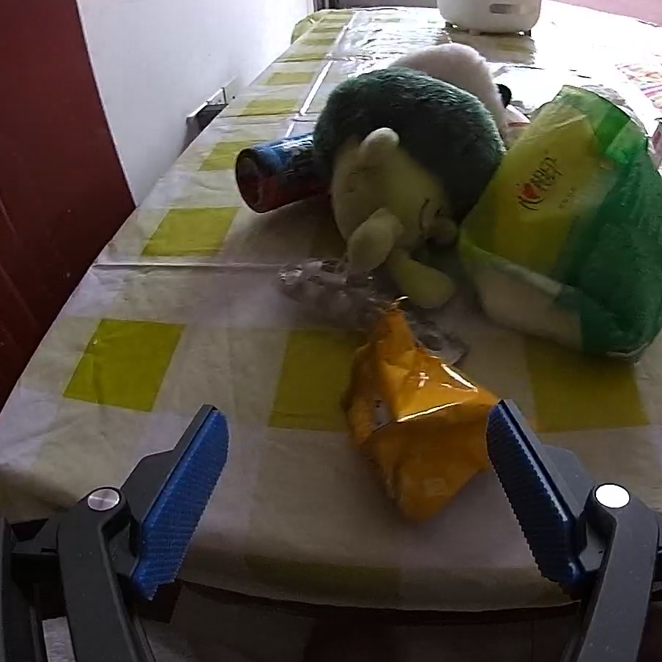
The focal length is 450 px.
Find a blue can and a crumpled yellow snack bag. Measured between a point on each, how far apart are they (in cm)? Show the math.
Blue can: at (277, 171), depth ≈ 25.5 cm
Crumpled yellow snack bag: at (417, 424), depth ≈ 12.8 cm
Offset in the image plane ≈ 12.7 cm
Depth offset = 25.5 − 12.8 = 12.7 cm
Total distance = √(offset in the image plane² + depth offset²) = √(12.7² + 12.7²) = 18.0 cm
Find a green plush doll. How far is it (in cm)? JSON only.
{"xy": [402, 160], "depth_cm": 20.4}
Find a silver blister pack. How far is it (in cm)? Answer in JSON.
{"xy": [329, 292], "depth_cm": 20.8}
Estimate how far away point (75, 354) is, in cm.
20.7
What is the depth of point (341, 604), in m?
0.138
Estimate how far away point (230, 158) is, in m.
0.357
